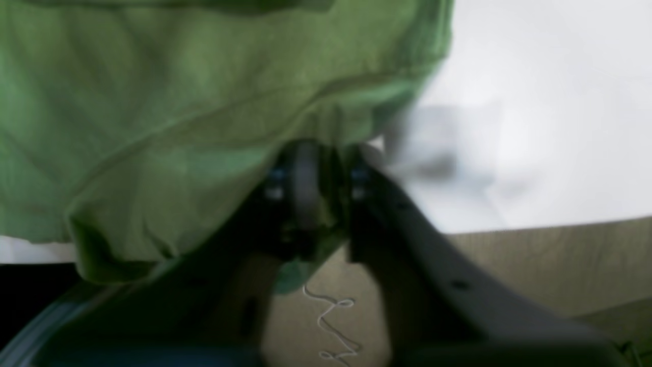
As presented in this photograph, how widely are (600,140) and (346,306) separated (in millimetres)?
1066

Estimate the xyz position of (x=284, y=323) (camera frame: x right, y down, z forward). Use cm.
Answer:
(-17.5, 58.2, 116.0)

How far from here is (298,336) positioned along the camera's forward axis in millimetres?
1178

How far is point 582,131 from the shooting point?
4.07 inches

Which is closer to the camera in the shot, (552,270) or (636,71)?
(636,71)

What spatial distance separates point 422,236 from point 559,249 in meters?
0.986

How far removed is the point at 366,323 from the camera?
107.0cm

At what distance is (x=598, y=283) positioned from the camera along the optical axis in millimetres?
811

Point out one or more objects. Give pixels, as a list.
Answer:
- cloth (178, 127)
- loose white thread (321, 317)

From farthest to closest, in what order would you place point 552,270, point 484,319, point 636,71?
point 552,270, point 636,71, point 484,319

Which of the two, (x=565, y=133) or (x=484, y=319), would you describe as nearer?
(x=484, y=319)

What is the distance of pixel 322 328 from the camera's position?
1.130 meters

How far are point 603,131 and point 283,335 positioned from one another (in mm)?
1311

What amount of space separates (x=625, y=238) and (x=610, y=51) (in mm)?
990

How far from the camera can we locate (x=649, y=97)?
94 mm

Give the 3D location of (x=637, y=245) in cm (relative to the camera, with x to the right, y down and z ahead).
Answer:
(84.9, 16.8, 74.6)

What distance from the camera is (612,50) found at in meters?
0.091

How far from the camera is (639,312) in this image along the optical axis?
32.35 inches
